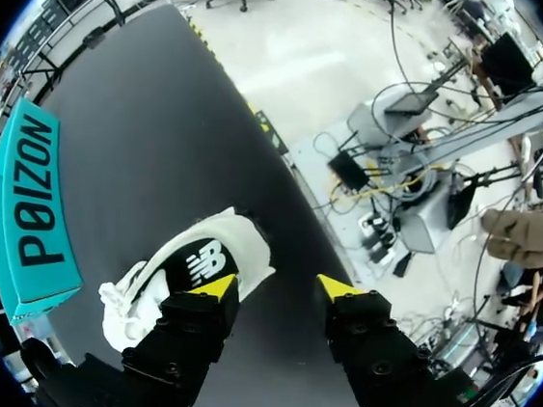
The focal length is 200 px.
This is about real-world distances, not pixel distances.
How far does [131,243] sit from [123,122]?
0.198 metres

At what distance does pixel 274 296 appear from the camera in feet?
0.778

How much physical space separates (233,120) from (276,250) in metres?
0.182

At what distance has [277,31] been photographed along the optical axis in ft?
3.790

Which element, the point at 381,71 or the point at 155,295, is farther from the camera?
the point at 381,71

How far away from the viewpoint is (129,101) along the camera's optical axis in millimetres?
260

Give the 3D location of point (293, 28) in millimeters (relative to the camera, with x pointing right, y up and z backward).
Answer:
(161, 1389, -1166)

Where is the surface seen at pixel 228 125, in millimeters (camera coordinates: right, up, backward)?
(-60, 105, -259)

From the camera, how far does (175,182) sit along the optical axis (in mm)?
248

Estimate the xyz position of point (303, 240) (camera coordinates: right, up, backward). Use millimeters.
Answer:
(39, -46, -246)

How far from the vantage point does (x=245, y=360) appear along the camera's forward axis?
0.737 feet

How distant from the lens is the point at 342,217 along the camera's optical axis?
0.903m

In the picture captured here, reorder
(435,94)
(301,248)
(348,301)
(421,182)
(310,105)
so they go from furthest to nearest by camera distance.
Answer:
1. (310,105)
2. (421,182)
3. (435,94)
4. (301,248)
5. (348,301)

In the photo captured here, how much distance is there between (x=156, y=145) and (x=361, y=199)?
0.882 metres

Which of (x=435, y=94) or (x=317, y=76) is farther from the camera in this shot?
(x=317, y=76)

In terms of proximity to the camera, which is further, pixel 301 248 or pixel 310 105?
pixel 310 105

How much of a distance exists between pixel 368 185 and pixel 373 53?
1.229 m

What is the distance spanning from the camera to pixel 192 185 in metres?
0.249

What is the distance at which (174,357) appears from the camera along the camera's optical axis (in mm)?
48

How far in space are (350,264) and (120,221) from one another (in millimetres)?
940

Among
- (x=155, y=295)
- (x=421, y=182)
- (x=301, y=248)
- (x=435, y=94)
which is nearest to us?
(x=155, y=295)

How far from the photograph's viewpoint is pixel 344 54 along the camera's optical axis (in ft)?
3.780
